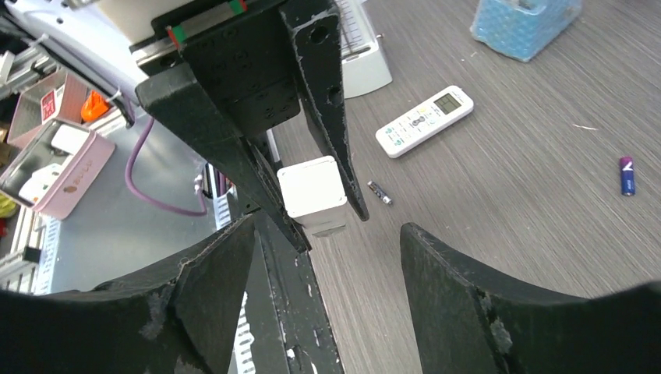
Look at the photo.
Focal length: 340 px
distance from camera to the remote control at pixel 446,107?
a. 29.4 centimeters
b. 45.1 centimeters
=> b
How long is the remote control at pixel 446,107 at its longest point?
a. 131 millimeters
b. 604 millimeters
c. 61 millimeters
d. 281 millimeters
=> a
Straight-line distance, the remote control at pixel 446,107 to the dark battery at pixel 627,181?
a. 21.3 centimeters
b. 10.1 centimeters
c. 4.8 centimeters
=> a
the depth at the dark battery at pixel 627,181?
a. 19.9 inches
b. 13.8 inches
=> b
